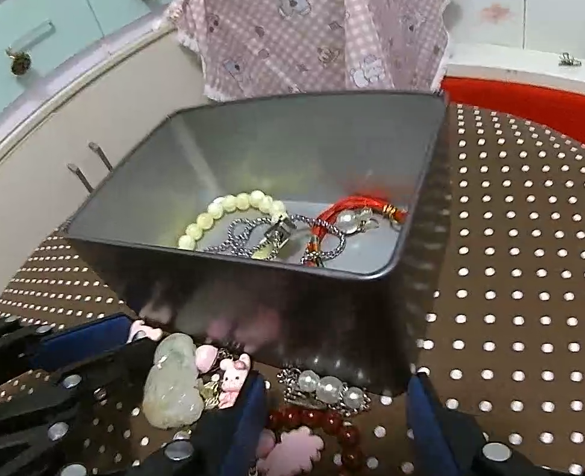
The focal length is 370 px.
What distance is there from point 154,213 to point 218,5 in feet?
2.882

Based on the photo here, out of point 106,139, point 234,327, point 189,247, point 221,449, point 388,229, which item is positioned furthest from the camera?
point 106,139

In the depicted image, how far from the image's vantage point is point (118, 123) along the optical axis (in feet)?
2.538

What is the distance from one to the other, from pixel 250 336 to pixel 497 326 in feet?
0.307

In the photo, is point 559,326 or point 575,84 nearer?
point 559,326

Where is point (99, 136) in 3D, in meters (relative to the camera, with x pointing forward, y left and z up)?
(0.736, 0.434, 0.238)

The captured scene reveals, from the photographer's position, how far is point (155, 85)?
0.842 m

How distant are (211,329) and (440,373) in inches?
3.45

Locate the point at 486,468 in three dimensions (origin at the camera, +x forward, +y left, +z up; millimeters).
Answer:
(57, -39, -46)

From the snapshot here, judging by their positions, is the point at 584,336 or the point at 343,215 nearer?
the point at 584,336

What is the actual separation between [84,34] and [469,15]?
4.220 feet

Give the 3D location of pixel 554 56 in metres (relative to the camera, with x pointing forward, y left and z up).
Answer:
(1.008, -0.925, 0.720)

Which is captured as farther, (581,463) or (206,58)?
(206,58)

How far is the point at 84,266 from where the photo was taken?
24.1cm

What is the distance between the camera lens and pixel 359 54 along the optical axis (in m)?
0.723

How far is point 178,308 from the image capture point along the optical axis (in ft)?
0.452

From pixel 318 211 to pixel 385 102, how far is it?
2.79 inches

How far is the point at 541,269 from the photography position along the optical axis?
135 mm

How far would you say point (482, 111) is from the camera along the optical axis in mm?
229

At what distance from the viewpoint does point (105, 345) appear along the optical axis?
0.167 metres

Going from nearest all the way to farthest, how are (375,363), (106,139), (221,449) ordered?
(221,449), (375,363), (106,139)

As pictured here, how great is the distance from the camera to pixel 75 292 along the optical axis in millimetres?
224

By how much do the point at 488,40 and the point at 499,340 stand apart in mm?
1494
